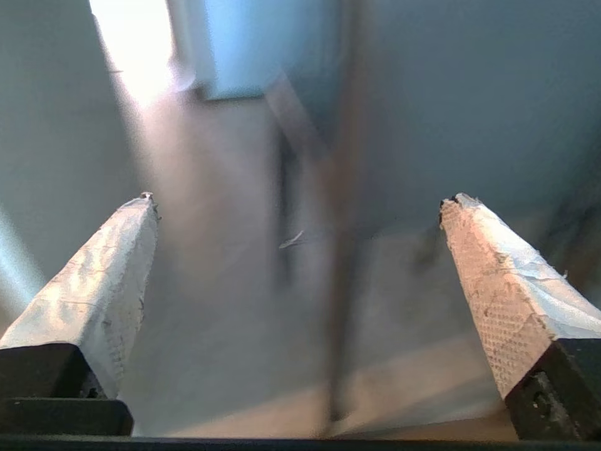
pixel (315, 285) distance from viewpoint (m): 1.091
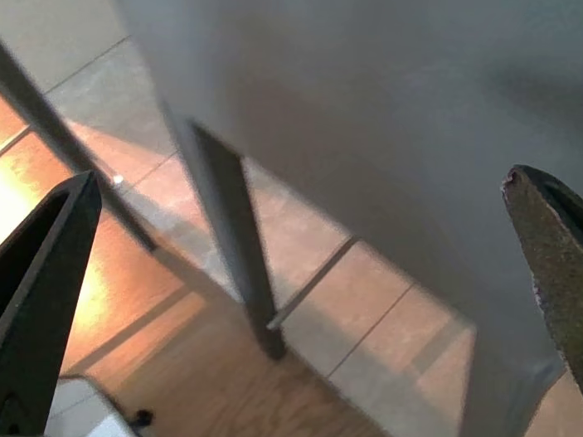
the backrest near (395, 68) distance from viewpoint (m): 0.185
